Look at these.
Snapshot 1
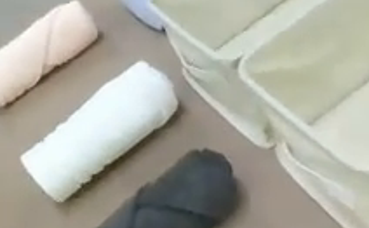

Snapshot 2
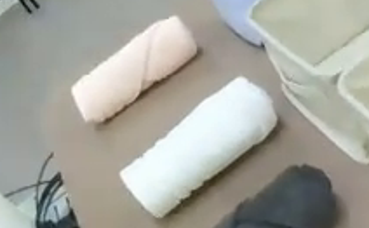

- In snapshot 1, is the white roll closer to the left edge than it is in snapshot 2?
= yes
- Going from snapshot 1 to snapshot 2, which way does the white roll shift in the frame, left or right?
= right
